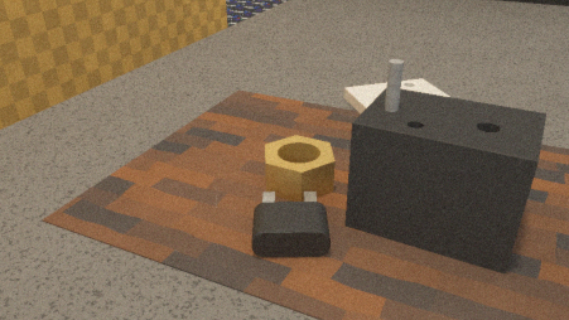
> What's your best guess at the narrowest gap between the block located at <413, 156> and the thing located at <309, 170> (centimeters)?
1.8
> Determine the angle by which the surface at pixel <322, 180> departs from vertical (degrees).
0
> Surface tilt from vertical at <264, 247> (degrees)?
0
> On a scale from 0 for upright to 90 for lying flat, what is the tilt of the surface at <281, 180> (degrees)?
0
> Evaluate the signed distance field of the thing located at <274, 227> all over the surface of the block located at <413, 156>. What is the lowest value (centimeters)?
1.0
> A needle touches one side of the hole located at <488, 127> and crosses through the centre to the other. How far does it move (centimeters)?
1.0
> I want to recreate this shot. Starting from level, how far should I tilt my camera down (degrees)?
30
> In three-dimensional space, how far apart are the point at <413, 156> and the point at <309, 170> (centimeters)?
6.4
